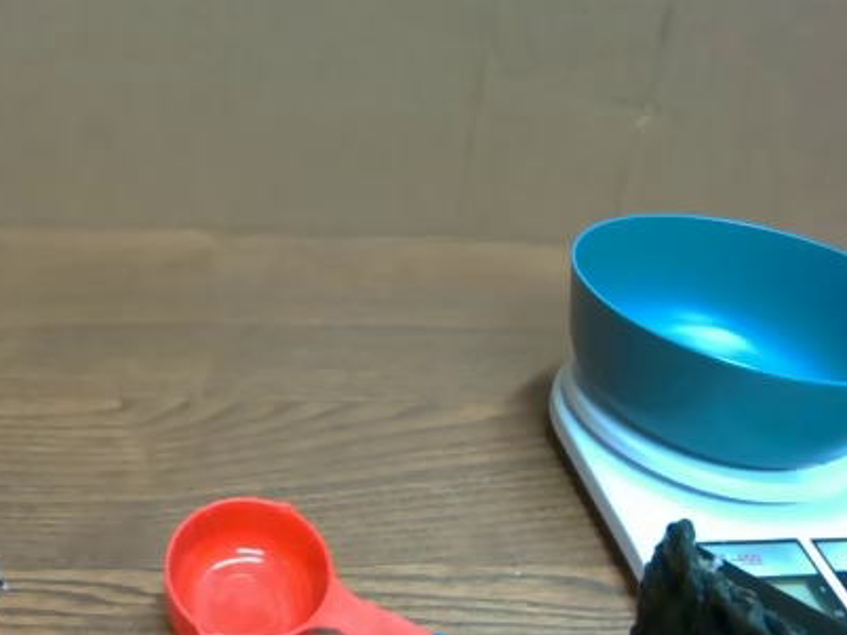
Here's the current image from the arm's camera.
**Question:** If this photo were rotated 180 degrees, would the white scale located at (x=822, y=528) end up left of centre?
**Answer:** yes

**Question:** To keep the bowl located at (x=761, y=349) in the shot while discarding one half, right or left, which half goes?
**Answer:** left

